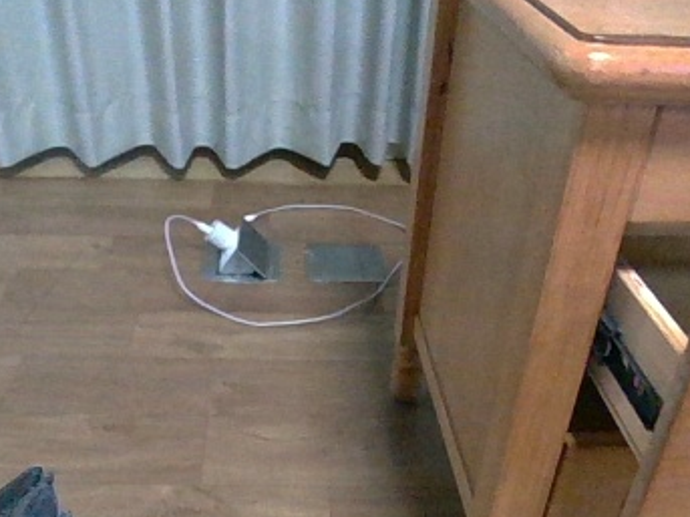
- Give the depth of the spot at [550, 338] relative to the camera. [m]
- I'd estimate 0.456 metres.
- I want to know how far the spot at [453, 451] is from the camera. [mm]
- Somewhere near 692 millimetres.
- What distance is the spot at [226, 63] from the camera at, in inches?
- It's 56.3 inches away.
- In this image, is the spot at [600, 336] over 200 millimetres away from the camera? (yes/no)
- yes
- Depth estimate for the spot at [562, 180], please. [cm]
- Somewhere near 41.3 centimetres.
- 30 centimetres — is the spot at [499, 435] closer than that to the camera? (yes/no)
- no
